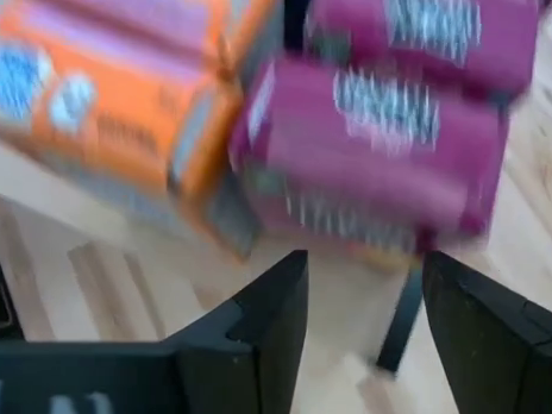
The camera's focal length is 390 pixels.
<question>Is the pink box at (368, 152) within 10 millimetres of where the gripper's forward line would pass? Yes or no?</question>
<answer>no</answer>
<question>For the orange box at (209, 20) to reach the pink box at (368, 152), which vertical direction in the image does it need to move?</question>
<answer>down</answer>
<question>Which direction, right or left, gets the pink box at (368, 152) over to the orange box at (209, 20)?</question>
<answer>left</answer>
